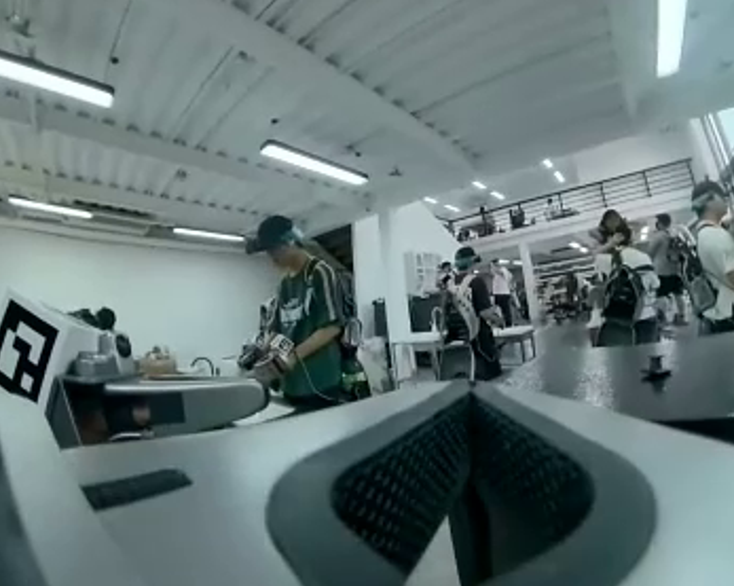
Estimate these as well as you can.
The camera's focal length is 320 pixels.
pixel 392,34 distance from lens ... 1.7 m
pixel 608,96 camera distance ... 2.0 m
pixel 229,170 depth ... 3.6 m
